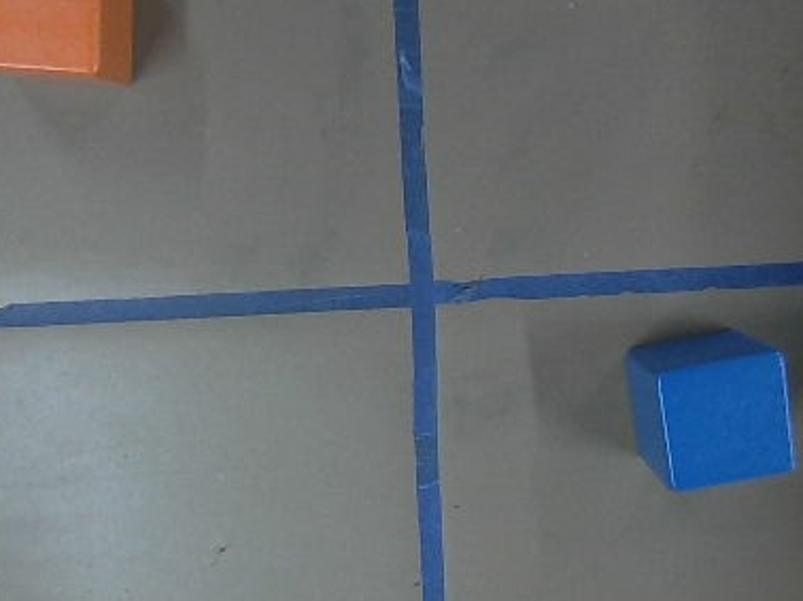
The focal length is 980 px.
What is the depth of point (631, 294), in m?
0.41
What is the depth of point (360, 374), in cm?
42.1
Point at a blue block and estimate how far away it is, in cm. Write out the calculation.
Location: (708, 393)
Edges: (636, 422), (789, 397)
Span in pixels = sqrt((789 - 636)^2 + (422 - 397)^2) = 155 px
Physical span ≈ 6.1 cm
Distance from the camera = focal length * physical span / span in pixels = 980 * 6.1 / 155 = 38.6 cm
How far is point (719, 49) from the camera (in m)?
0.40
